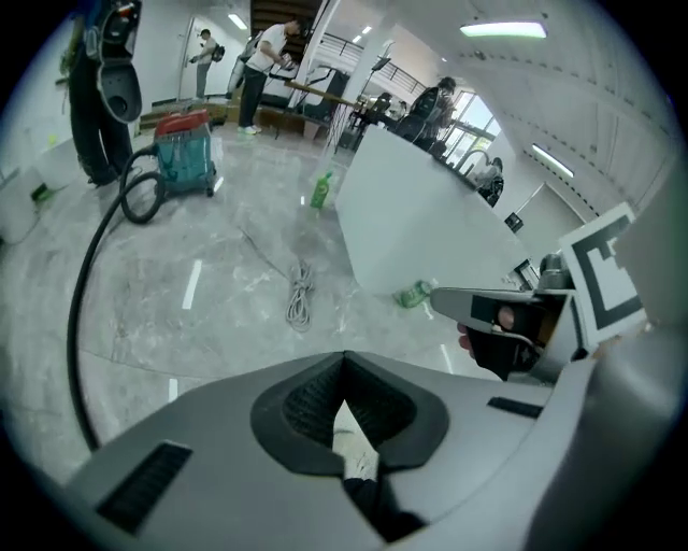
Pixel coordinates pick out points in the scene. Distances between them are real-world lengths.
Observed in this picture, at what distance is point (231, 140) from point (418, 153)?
83.41 inches

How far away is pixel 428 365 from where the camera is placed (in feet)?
2.18

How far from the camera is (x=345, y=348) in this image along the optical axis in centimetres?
58.1

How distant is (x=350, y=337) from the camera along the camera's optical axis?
61.8 centimetres

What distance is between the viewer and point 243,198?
844 mm

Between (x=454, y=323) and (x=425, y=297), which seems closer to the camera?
(x=425, y=297)

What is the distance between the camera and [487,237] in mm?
560

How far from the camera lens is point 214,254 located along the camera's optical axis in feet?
1.91

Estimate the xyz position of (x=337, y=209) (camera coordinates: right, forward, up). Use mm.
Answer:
(-47, 1114, 453)

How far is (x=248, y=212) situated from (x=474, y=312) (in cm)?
99.9

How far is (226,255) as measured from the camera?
602 mm

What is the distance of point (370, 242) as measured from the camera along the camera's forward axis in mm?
714

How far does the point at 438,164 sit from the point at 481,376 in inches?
46.45

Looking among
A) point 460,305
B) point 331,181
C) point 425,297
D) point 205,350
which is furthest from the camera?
point 331,181

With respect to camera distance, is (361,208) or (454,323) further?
(454,323)

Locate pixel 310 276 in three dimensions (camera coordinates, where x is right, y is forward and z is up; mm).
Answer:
(-144, 693, -13)

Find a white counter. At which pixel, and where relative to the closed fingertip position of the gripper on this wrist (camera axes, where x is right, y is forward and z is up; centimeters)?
(430, 237), offset (29.9, 42.1, 18.0)

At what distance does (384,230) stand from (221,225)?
30.10 inches
